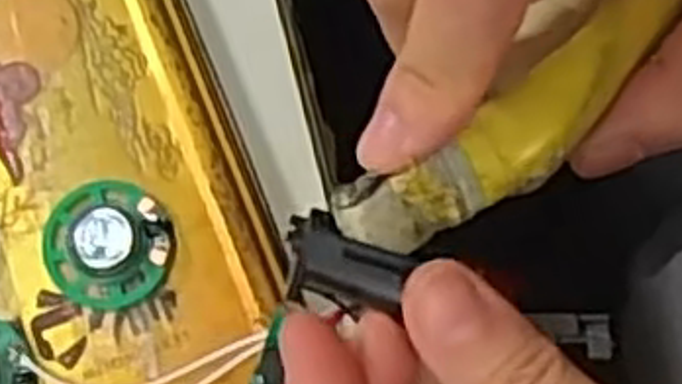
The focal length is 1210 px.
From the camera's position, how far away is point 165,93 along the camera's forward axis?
0.274 metres

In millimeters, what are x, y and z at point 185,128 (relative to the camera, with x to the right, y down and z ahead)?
(-35, -14, 272)

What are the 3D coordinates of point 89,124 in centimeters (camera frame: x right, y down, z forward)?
(-5.8, -1.5, 27.2)

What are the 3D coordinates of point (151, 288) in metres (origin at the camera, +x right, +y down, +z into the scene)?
(-0.041, 0.021, 0.261)

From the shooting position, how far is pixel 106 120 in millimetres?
272

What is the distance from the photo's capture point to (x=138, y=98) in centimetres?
27.4

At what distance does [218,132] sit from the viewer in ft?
0.894

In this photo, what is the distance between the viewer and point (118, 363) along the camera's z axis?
0.847 feet

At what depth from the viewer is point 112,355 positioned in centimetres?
25.8

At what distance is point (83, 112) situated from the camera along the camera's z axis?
0.272 meters

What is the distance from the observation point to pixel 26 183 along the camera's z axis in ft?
0.878

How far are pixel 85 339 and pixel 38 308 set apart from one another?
1.3 cm

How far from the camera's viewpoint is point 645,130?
22.4 cm
